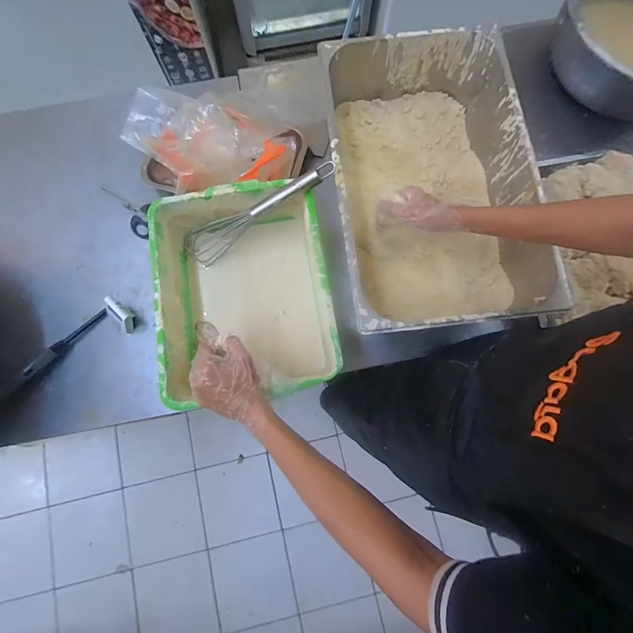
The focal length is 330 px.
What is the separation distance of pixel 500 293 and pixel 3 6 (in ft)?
4.87

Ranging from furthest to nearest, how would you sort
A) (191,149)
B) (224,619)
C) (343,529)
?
(224,619) → (191,149) → (343,529)

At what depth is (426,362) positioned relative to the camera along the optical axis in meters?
0.56

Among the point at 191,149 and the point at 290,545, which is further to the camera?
the point at 290,545

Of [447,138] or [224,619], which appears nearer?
[447,138]

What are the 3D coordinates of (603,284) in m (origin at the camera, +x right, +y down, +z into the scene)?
(0.492, -0.055, 0.559)

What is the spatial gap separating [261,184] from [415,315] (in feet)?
1.16

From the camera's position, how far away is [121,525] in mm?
1293

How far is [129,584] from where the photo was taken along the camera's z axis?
1.18 meters

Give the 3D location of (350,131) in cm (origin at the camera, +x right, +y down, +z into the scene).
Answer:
(6.8, -37.4, 66.0)

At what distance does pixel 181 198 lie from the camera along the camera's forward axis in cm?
52.5

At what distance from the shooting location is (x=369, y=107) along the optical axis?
655 mm

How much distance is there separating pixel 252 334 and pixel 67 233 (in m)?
0.43

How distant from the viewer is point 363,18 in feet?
4.19

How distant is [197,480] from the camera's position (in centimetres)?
125.4

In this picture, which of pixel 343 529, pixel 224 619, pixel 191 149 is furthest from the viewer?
pixel 224 619

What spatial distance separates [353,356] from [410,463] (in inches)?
7.76

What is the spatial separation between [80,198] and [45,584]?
1.35 meters

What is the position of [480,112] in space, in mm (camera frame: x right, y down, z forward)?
(309, -383, 613)

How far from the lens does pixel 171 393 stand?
0.47 metres

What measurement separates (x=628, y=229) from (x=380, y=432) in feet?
1.48

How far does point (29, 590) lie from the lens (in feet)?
3.71
